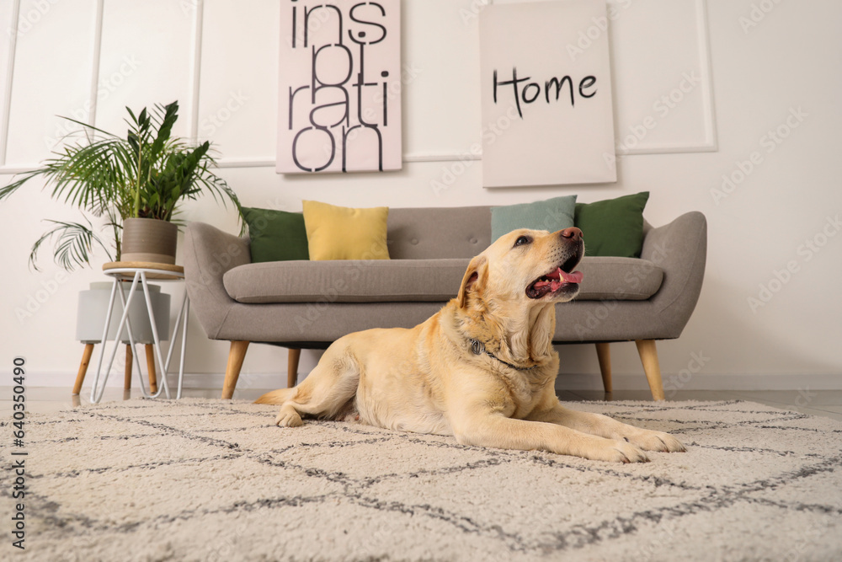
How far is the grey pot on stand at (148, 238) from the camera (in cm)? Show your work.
Endpoints: (121, 240), (176, 240)
True span ≈ 31.6 cm
Span in pixels = 176 - 121 = 55 px
Focal length ≈ 470 px
Distance from the camera = focal length × true span / span in pixels = 470 × 31.6 / 55 = 270.0 cm
